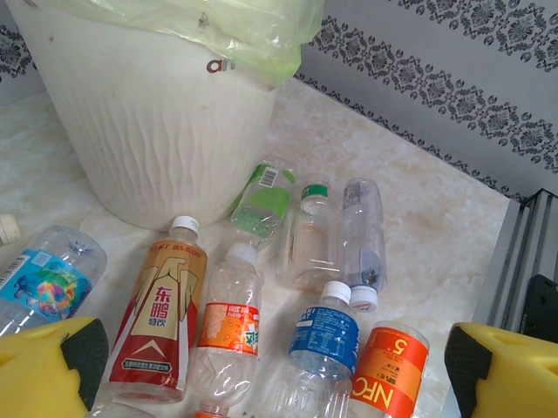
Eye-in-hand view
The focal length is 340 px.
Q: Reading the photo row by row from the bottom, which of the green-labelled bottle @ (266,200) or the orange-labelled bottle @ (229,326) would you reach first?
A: the orange-labelled bottle
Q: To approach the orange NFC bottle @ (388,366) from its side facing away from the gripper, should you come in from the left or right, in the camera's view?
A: right
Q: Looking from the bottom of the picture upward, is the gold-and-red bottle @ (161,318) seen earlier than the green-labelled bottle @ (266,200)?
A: yes
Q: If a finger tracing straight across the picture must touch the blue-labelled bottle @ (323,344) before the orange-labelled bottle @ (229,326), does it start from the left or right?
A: right
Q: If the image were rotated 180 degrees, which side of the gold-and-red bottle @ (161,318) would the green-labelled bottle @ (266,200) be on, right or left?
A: left
